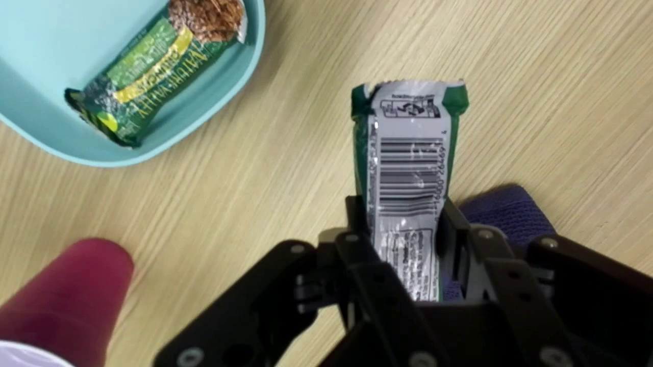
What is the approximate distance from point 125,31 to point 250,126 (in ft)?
0.333

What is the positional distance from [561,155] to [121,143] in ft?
1.145

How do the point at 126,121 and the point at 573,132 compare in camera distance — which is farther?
the point at 573,132

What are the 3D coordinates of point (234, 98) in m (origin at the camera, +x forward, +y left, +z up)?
(0.274, 0.070, 0.059)

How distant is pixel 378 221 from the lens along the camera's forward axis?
0.151m

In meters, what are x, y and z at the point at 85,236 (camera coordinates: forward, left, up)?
(0.310, 0.203, -0.048)

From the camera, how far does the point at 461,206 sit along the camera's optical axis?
33.3 centimetres

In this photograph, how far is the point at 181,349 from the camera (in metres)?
0.080

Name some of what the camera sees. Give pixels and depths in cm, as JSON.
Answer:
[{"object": "wrapped bar", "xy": [409, 171], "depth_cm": 14.6}]

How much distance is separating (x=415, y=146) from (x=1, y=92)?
26.5 cm

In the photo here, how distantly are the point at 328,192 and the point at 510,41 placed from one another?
0.593 feet

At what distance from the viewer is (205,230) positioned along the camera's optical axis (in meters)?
0.319

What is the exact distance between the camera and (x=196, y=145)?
0.286 metres

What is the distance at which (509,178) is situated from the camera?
328 mm

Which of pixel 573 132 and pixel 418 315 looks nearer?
pixel 418 315

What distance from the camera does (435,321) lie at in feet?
0.290

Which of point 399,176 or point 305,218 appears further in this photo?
point 305,218

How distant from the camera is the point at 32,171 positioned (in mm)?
282
